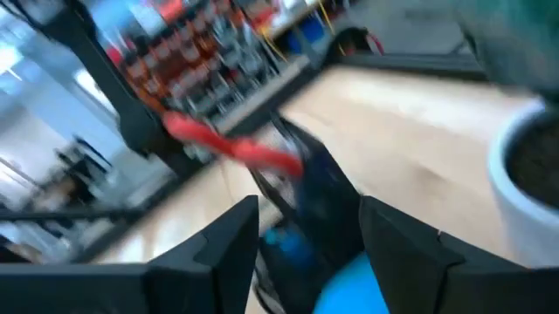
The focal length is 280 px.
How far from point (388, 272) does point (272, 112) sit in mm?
510

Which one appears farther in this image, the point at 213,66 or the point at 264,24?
the point at 264,24

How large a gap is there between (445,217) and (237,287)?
0.20 metres

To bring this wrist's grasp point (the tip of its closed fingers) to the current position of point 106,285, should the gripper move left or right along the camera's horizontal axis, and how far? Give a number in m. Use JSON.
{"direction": "left", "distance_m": 0.032}

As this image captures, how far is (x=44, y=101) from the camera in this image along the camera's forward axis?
423.1 cm

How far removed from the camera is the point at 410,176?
0.26m

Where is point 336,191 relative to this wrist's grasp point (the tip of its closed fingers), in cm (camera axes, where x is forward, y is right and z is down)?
(8.5, 2.8, 0.4)

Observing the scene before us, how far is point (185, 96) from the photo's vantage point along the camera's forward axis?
2.07m

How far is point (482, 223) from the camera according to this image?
0.635ft

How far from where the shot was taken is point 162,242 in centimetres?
44.6

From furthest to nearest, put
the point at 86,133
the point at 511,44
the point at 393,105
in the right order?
the point at 86,133
the point at 393,105
the point at 511,44

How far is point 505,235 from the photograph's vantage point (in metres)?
0.18

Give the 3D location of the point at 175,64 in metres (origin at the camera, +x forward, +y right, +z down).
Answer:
(1.984, -0.750, -0.659)

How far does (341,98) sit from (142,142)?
355mm

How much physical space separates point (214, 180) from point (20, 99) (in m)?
5.31

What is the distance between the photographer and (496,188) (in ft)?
0.44

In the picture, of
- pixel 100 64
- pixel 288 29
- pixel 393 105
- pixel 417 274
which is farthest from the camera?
pixel 288 29

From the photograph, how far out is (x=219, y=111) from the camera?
2151 millimetres

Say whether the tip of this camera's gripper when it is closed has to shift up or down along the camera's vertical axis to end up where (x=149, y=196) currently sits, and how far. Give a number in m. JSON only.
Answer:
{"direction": "down", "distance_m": 0.059}

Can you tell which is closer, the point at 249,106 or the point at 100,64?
the point at 100,64

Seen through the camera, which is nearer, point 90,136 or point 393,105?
point 393,105

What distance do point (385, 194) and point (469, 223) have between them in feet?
0.24

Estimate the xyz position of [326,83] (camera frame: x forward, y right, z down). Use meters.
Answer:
(0.546, 0.087, -0.145)

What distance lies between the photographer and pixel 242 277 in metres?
0.08

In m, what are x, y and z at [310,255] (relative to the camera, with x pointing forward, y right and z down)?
(0.248, 0.026, 0.085)

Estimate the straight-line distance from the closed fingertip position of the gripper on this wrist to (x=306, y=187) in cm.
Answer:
7.9

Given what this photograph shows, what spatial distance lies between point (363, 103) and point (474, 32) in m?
0.30
